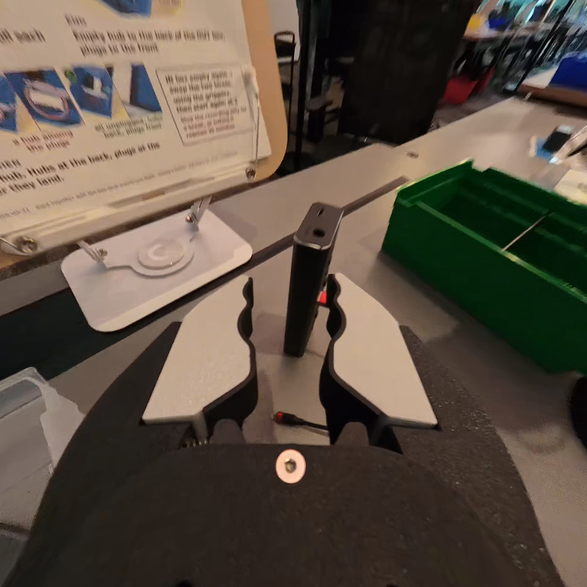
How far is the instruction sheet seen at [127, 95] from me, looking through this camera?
0.189 m
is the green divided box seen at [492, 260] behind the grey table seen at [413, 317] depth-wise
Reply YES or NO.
NO
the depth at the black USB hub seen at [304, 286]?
0.185 m
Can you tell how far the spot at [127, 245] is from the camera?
0.364 m
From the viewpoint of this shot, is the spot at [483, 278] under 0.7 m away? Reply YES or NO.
YES
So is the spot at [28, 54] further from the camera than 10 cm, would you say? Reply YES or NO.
YES
